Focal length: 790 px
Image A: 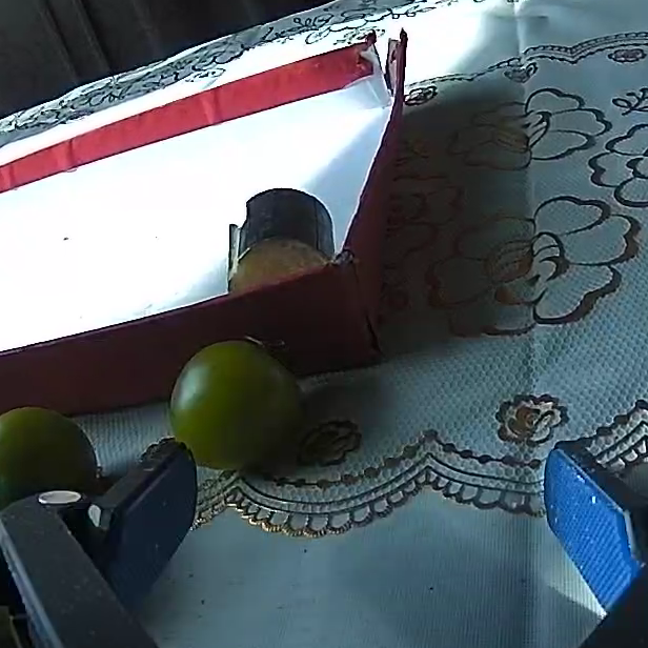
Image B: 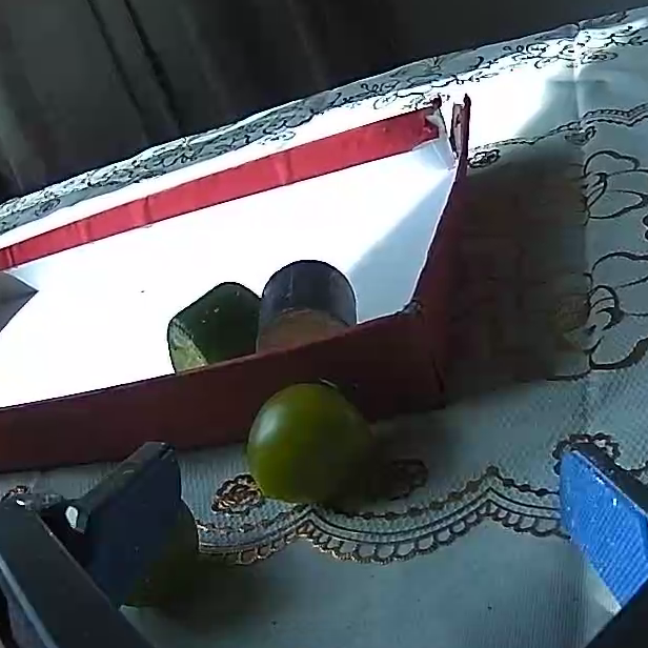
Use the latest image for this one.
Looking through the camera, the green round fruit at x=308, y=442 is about 0.208 m away.
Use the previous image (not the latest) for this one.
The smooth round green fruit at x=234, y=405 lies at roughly 0.193 m from the camera.
